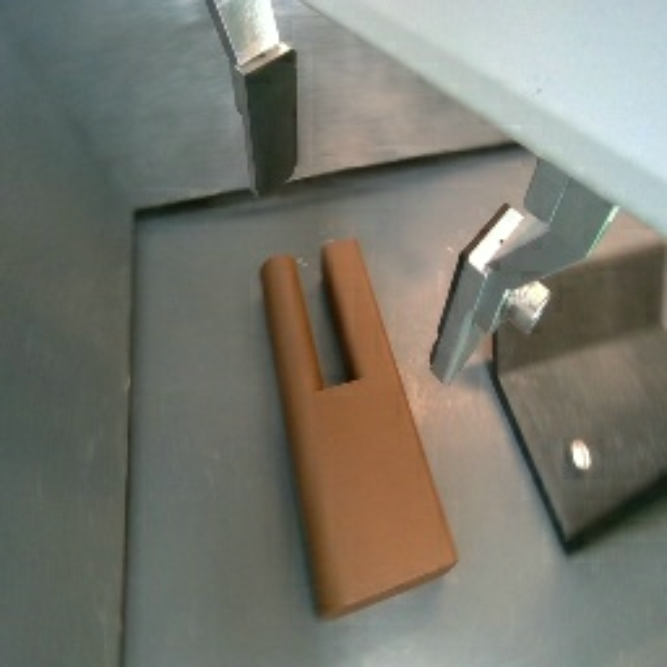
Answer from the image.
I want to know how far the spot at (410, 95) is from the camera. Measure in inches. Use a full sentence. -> The camera depth at the spot at (410, 95) is 12.1 in.
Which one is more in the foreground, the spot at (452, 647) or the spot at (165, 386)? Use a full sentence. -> Looking at the spot at (452, 647) and the spot at (165, 386), the camera sits closer to the spot at (452, 647).
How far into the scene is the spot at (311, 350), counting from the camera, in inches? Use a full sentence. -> The spot at (311, 350) is at a depth of 8.8 in.
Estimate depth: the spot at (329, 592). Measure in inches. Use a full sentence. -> The camera is separated from the spot at (329, 592) by 6.6 in.
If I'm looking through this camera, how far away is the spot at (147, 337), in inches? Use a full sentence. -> Seen from the camera, the spot at (147, 337) lies at a depth of 9.7 in.
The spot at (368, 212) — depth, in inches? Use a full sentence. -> In camera coordinates, the spot at (368, 212) has a depth of 11.8 in.
